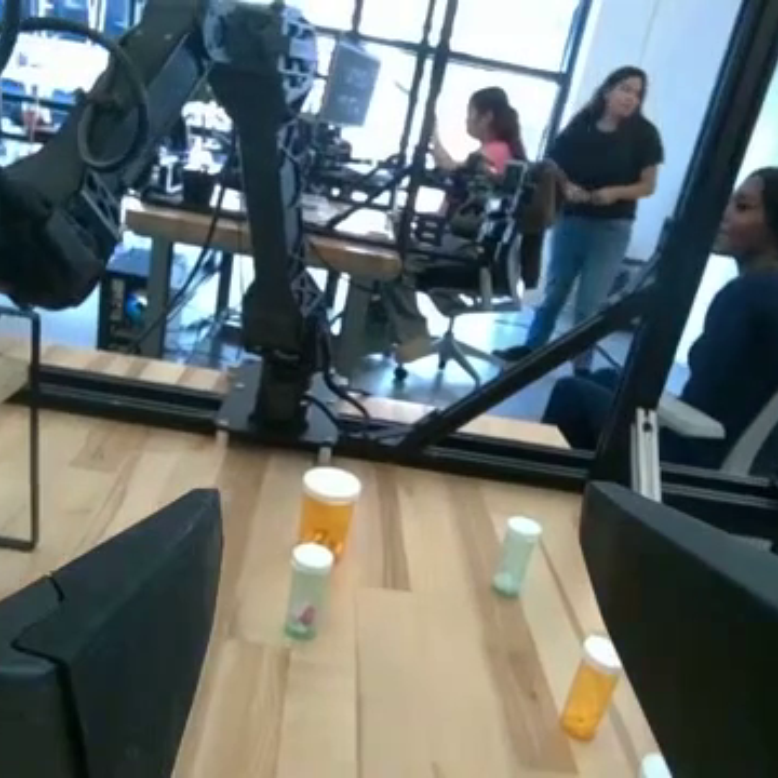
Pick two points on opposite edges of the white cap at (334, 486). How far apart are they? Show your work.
Actual span ≈ 4.5 cm
Edges: (303, 486), (359, 486)
Span in pixels = 359 − 303 = 56 px
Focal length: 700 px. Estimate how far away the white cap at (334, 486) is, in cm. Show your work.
Distance from the camera = focal length × actual span / span in pixels = 700 × 4.5 / 56 = 56.2 cm
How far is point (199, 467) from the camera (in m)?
0.668
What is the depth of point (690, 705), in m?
0.079
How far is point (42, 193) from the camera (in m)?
0.359
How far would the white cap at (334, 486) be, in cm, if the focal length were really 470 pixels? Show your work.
Distance from the camera = focal length × actual span / span in pixels = 470 × 4.5 / 56 = 37.8 cm
